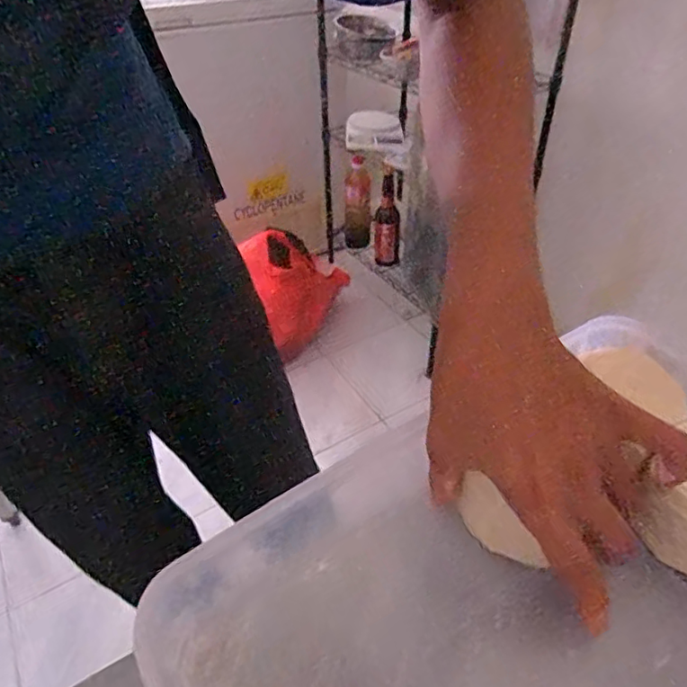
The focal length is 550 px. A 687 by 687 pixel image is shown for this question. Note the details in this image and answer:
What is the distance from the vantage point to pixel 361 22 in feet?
4.378

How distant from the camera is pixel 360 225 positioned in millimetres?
1567

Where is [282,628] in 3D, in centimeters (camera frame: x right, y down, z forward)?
(-3.3, 15.5, 30.1)

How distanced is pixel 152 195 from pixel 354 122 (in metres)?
1.033

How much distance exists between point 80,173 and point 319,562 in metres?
0.395

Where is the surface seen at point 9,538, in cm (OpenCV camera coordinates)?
(-72.1, 42.0, 118.9)

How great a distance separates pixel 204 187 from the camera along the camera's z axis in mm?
563

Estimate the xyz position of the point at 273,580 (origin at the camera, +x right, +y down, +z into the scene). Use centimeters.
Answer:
(-4.0, 13.5, 31.3)

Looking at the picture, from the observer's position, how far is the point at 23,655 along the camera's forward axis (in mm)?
1044

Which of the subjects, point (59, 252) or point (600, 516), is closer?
point (600, 516)

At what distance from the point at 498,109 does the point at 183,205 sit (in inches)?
13.50

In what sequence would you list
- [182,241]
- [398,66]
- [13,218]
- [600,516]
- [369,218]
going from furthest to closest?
[369,218], [398,66], [182,241], [13,218], [600,516]

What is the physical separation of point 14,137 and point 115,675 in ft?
1.342

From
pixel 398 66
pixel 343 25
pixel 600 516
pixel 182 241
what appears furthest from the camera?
pixel 343 25

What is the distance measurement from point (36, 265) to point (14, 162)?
0.088m

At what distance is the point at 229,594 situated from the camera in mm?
299

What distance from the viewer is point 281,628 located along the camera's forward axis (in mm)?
301

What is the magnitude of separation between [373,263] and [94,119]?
3.759 feet

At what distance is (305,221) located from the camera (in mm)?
1770

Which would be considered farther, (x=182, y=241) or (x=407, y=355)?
(x=407, y=355)

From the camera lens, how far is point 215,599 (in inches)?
11.53

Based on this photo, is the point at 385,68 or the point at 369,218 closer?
the point at 385,68

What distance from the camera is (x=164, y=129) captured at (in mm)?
516
